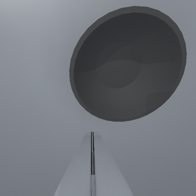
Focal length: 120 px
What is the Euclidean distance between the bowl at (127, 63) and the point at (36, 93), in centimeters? Close to 9 cm.
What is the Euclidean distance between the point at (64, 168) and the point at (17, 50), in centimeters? Close to 17 cm.
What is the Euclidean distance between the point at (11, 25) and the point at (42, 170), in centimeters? Close to 19 cm.
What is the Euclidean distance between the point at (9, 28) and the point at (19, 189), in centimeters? Close to 24 cm.
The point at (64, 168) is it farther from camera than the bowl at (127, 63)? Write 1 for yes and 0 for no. 1
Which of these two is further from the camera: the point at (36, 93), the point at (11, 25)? I think the point at (36, 93).
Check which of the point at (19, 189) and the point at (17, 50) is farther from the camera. The point at (19, 189) is the farther one.
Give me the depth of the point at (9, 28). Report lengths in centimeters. Maybe 9 cm.
